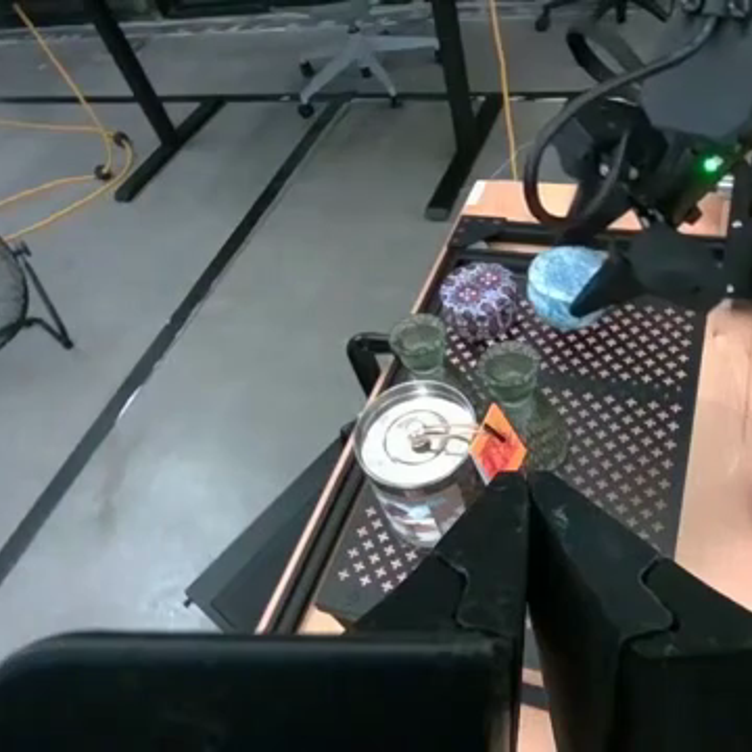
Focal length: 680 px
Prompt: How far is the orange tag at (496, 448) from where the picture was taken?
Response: Around 40.7 centimeters.

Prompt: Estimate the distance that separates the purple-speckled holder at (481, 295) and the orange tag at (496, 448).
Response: Around 17.2 centimeters.

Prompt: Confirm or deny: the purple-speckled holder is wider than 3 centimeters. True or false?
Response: True.

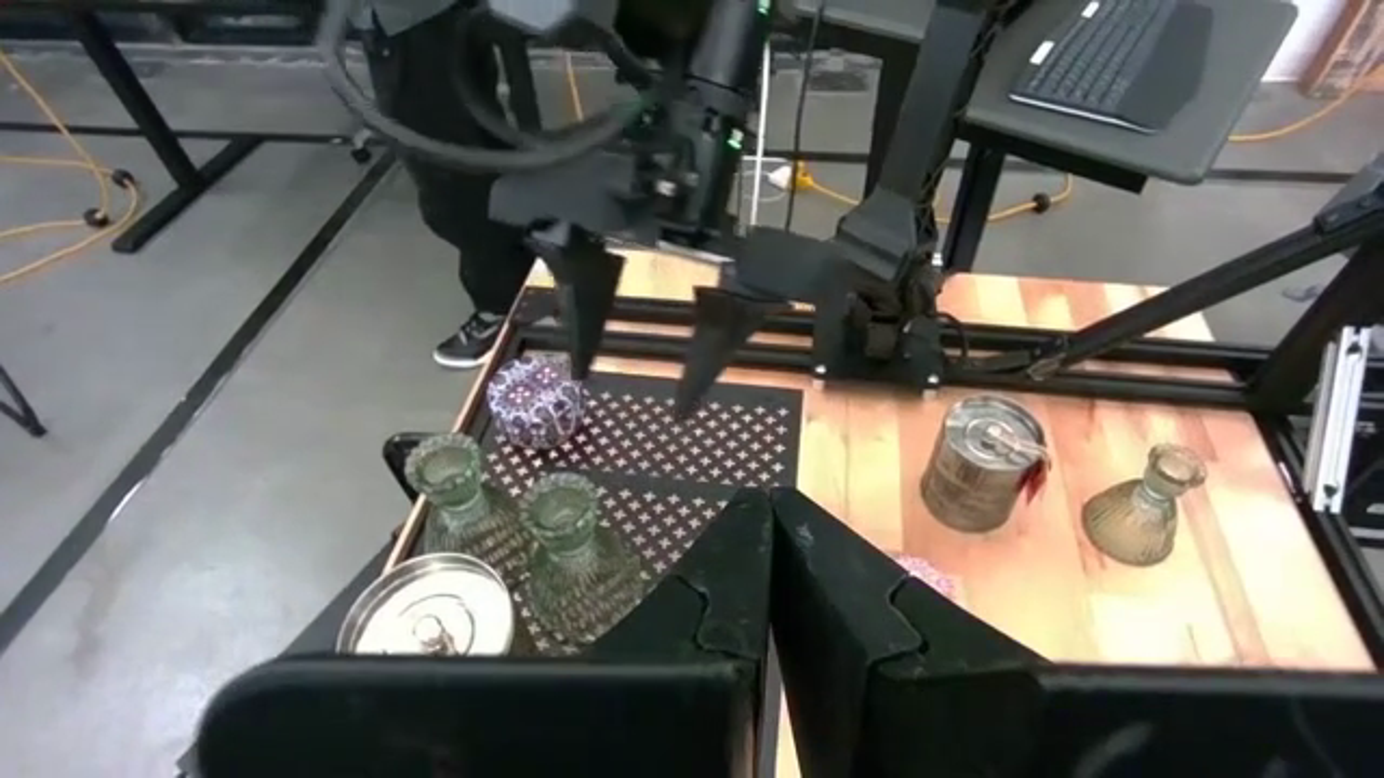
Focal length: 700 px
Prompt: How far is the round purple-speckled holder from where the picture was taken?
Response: Around 45.2 centimeters.

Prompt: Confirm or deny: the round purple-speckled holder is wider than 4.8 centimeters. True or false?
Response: True.

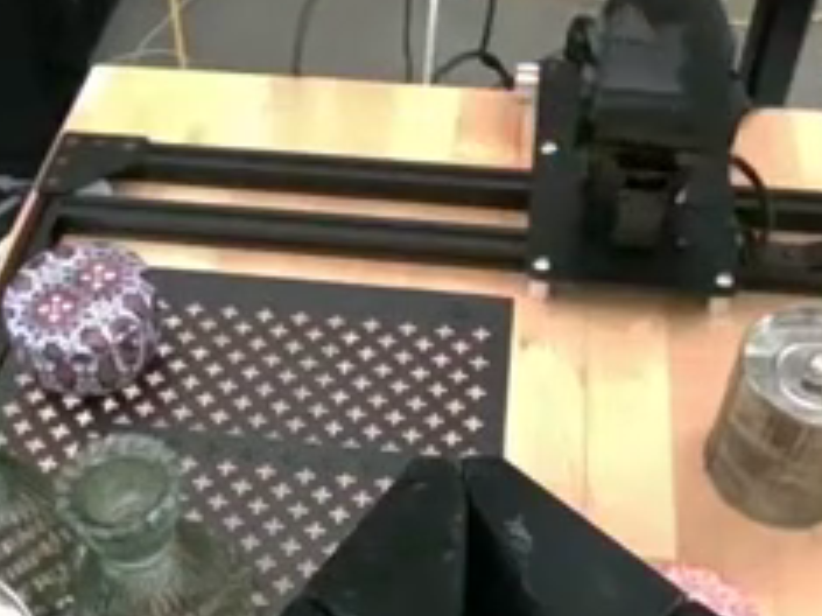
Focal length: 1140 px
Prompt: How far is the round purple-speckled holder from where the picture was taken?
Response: Around 45.7 centimeters.

